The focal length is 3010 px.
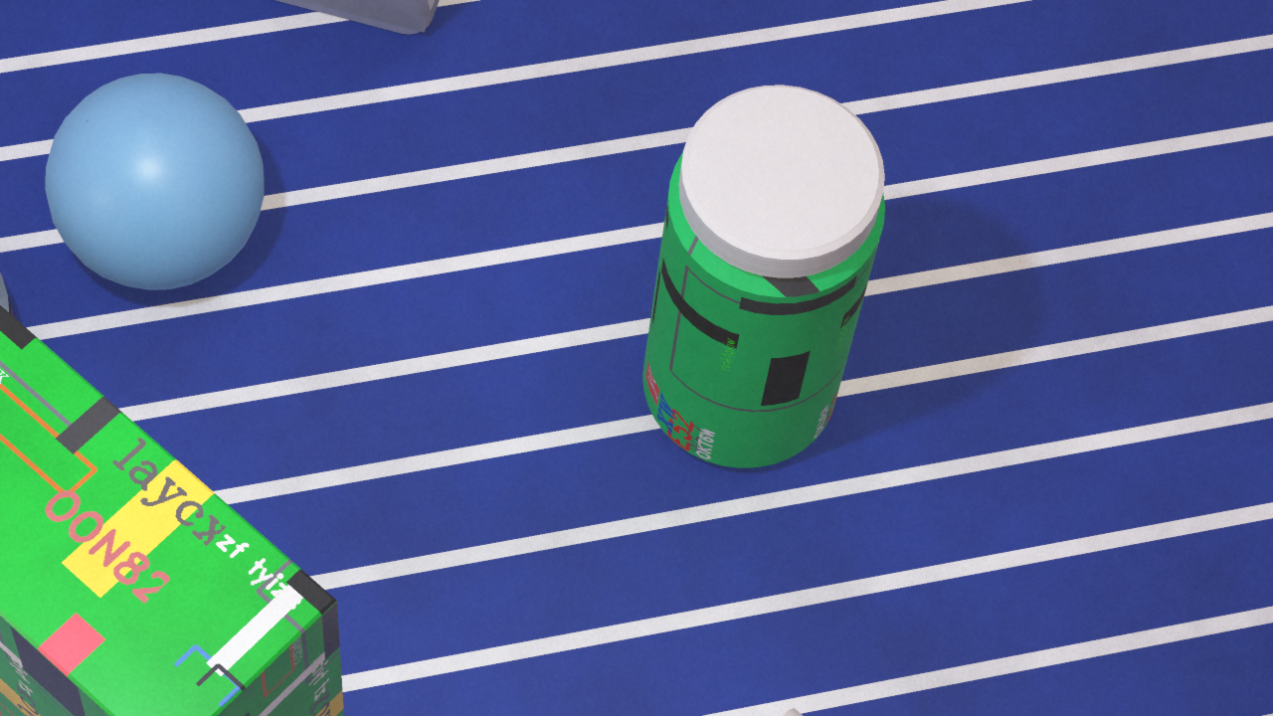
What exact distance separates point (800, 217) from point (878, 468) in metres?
0.150

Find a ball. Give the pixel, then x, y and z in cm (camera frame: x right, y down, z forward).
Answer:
(154, 181), at (-15.4, -5.6, 96.2)

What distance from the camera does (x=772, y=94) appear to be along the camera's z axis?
902 millimetres

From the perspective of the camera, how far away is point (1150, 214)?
1.059 meters

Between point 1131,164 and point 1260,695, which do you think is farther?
point 1131,164

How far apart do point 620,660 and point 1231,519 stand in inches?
8.35

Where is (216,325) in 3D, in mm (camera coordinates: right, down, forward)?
(-142, -11, 1015)

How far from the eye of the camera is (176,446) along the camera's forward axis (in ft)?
3.258

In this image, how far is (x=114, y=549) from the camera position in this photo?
2.424ft

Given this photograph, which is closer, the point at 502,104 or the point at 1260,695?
the point at 1260,695

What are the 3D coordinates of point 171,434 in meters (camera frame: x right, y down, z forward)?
(-0.154, 0.025, 0.995)

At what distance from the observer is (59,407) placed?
2.480 ft

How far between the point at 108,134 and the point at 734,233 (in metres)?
0.219

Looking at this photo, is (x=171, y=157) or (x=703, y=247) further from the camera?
(x=171, y=157)

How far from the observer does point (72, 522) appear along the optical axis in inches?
29.19

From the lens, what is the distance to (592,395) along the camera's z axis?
39.83 inches

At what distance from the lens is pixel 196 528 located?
29.24 inches

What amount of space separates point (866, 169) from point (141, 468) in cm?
25.3
